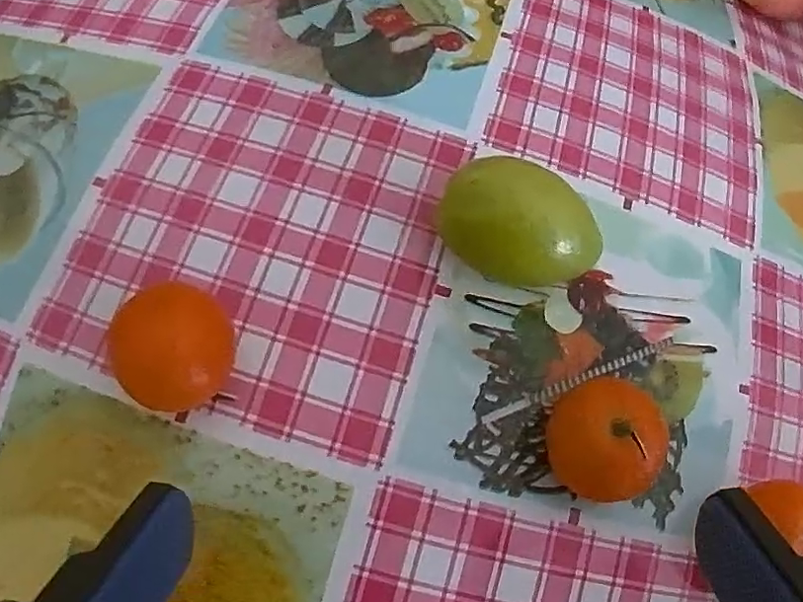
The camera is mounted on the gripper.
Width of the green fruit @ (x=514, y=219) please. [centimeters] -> About 3.7 centimetres.
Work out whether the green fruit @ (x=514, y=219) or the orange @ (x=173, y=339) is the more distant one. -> The green fruit lies farther out.
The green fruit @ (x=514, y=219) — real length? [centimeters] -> That's around 5.3 centimetres.
